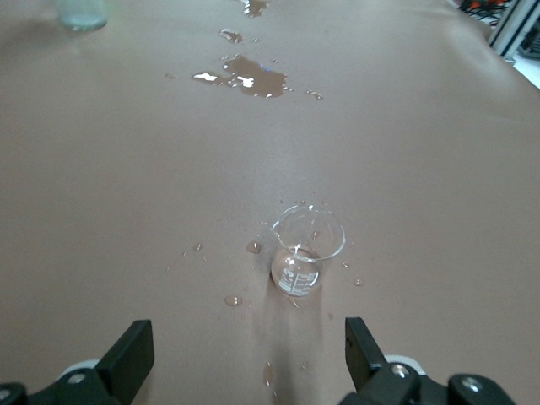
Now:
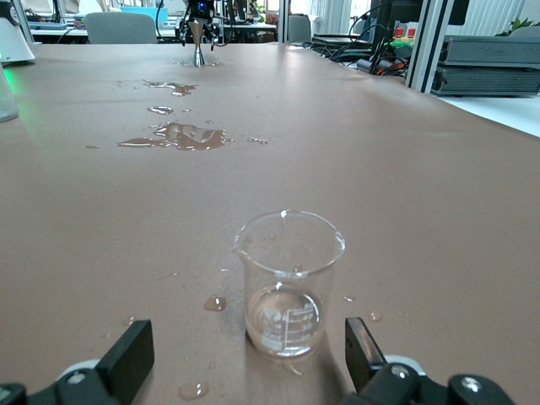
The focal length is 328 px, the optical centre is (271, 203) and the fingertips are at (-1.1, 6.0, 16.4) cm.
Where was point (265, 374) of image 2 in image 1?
[277, 301]
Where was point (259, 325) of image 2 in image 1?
[279, 274]
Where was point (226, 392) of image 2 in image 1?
[252, 307]
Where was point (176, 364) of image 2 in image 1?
[224, 283]
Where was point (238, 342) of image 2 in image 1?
[264, 278]
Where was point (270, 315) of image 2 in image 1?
[287, 273]
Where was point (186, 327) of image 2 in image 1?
[232, 260]
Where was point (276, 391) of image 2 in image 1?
[281, 313]
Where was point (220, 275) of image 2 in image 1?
[260, 226]
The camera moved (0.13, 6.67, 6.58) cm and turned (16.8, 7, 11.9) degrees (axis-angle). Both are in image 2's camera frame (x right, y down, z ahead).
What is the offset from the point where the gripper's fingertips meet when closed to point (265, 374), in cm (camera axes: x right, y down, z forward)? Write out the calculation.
In image 1: (277, 301)
Lens distortion: small
Without the rotation = (277, 301) rotated by (-16.8, -7, -11.9) degrees = (269, 420)
Shift in y = 420 − 374 = 46 px
Pixels from centre = 420 − 203 = 217 px
Depth = (focal length × move down − pixels from centre × move ahead) / shift = (328 × 6.67 − 217 × 6.58) / 46 = (2187.76 − 1427.86) / 46 = 759.9 / 46 = 16.5 cm
Right of the camera = (x − centre x) × depth / focal length = (265 − 271) × 16.5 / 328 = -0.3 cm
Down from the camera = (y − centre y) × depth / focal length = (374 − 203) × 16.5 / 328 = 8.6 cm
Offset = (right, down, depth) − fingertips = (-0.3, 8.6, 16.5) − (-1.1, 6.0, 16.4) = (0.8, 2.6, 0.1) cm
Between the fingers? no
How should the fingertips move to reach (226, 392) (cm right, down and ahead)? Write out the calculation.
In image 1: (252, 307)
Lens distortion: small
Without the rotation = (252, 307) rotated by (-16.8, -7, -11.9) degrees = (242, 436)
Shift in y = 436 − 392 = 44 px
Pixels from centre = 436 − 203 = 233 px
Depth = (focal length × move down − pixels from centre × move ahead) / shift = (328 × 6.67 − 233 × 6.58) / 44 = (2187.76 − 1533.14) / 44 = 654.62 / 44 = 14.9 cm
Right of the camera ≈ -2.1 cm
Down from the camera ≈ 8.7 cm
Offset = (right, down, depth) − fingertips = (-2.1, 8.7, 14.9) − (-1.1, 6.0, 16.4) = (-1.0, 2.7, -1.5) cm
Between the fingers? no
